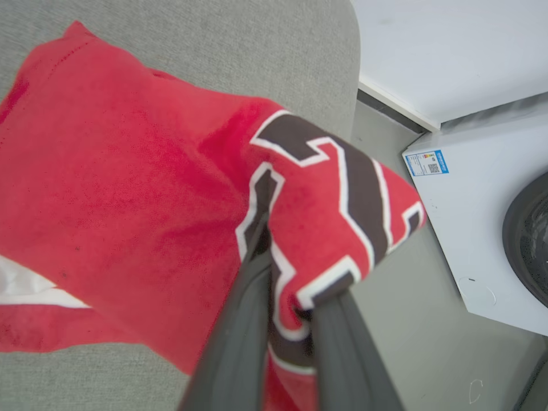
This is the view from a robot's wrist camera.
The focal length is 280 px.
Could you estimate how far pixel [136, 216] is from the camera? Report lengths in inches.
about 5.2 in
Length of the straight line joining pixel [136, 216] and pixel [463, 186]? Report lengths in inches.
about 31.8 in
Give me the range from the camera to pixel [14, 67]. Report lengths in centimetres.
about 15.9 cm
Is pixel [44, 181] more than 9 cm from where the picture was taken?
yes
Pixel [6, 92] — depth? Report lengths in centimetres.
about 15.7 cm
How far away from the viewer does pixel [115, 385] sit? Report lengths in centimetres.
about 18.7 cm
